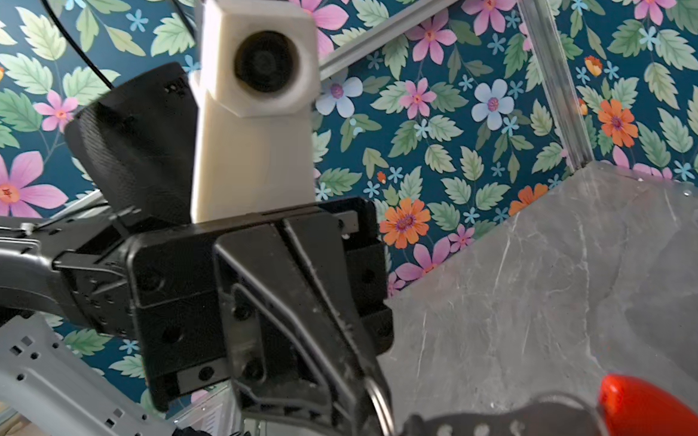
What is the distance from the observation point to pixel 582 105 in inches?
28.06

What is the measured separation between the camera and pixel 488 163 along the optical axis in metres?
0.78

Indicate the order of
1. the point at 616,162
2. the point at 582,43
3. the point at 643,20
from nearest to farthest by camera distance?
the point at 643,20 → the point at 582,43 → the point at 616,162

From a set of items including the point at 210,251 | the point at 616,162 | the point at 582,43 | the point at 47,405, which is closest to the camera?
the point at 210,251

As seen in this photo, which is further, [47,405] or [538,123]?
[538,123]

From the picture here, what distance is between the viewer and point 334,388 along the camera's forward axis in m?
0.11

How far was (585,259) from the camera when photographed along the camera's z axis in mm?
546

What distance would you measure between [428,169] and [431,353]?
331 millimetres

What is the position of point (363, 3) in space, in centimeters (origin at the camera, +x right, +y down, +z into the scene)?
(2.9, -33.8, 66.2)

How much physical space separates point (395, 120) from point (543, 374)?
0.46 meters

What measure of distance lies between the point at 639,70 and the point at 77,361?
786 millimetres

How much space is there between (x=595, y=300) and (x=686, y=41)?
1.097 ft

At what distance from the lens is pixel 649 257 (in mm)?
484

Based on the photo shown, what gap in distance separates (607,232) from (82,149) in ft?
2.05

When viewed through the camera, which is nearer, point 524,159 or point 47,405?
point 47,405

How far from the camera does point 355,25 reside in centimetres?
67.1

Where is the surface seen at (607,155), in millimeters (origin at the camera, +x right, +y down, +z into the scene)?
(499, -113, 718)

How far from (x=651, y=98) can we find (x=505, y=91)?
245 millimetres

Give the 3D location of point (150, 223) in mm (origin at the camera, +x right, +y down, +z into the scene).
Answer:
(-99, 2, 218)

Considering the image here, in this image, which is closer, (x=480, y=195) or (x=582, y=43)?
(x=582, y=43)

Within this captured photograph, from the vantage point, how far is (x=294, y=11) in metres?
0.13

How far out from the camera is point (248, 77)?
13.4 centimetres

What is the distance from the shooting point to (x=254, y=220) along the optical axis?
15.9 cm
